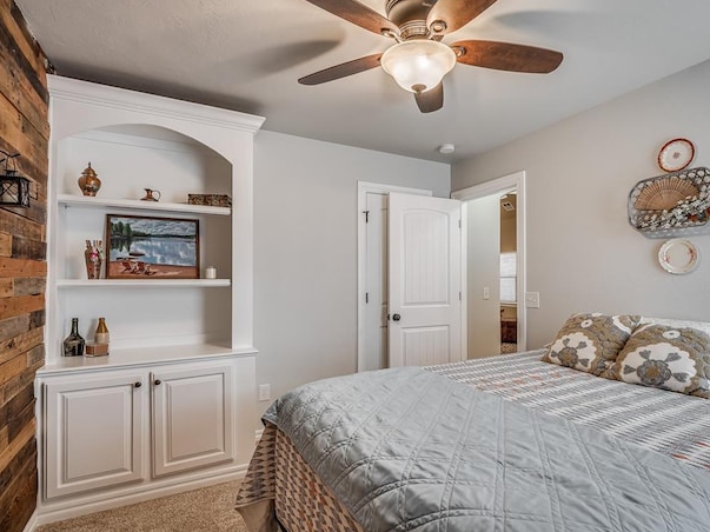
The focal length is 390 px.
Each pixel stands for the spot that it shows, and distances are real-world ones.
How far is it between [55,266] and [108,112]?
0.92m

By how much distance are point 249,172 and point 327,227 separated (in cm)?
90

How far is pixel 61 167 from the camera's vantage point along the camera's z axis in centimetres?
247

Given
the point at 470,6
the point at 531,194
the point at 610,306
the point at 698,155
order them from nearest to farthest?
the point at 470,6
the point at 698,155
the point at 610,306
the point at 531,194

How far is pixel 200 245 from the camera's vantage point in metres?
2.86

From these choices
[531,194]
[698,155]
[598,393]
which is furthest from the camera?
[531,194]

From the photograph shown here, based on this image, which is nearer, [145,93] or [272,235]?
[145,93]

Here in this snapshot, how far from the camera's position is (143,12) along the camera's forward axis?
177 centimetres

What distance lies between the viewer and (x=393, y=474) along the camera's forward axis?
1.03 m

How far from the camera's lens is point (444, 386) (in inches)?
66.7

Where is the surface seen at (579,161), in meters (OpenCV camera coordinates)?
(1.57, -0.73, 2.72)

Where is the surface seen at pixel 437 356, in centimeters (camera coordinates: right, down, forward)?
(77, 84, 361)

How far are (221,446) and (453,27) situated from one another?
2546 millimetres

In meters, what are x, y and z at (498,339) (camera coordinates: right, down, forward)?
(1.60, 0.82, 4.32)

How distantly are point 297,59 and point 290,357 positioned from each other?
2131mm

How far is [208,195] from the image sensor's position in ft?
8.84

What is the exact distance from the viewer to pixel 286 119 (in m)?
2.91

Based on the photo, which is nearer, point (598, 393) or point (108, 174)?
point (598, 393)

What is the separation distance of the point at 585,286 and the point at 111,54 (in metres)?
3.15

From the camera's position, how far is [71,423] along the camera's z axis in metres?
2.09

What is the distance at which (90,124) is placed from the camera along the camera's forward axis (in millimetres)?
2252

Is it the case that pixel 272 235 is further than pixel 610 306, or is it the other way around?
pixel 272 235

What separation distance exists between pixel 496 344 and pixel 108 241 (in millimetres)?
3760
